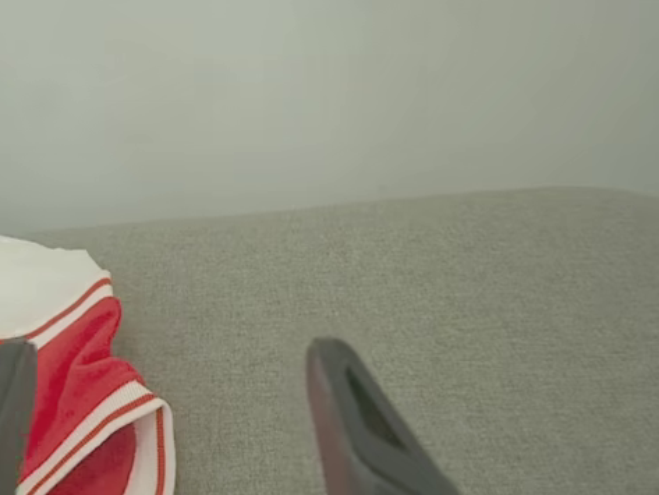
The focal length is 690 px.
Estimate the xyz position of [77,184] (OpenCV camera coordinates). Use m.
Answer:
(-0.215, -0.055, 0.568)

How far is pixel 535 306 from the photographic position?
34.0 cm

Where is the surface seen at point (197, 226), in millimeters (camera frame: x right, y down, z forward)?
(-82, -13, 426)

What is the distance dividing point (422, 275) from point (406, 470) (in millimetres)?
277

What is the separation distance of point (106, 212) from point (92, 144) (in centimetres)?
6.5

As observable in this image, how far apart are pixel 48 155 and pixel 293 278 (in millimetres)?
306

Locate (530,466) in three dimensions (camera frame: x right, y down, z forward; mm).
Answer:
(70, 78, 258)

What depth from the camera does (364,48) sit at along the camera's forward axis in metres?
0.546

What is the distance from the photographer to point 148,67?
52.7 centimetres

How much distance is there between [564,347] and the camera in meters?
0.316

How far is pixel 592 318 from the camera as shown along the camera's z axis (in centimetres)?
33.6

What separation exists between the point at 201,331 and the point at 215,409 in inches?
2.07

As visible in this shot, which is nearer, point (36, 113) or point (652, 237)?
point (652, 237)

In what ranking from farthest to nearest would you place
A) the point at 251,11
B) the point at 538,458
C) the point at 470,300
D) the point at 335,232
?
the point at 251,11 > the point at 335,232 > the point at 470,300 > the point at 538,458

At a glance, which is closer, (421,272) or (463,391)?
(463,391)

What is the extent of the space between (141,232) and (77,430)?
0.654 ft

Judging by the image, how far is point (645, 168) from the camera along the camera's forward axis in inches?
25.10

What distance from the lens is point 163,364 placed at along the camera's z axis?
0.952 ft

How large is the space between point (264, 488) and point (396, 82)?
39.6 centimetres

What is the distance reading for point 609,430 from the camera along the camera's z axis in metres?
0.278

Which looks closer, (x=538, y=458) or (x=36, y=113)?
(x=538, y=458)

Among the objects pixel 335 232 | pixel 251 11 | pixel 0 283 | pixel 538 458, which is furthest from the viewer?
pixel 251 11

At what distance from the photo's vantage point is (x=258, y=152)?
577mm
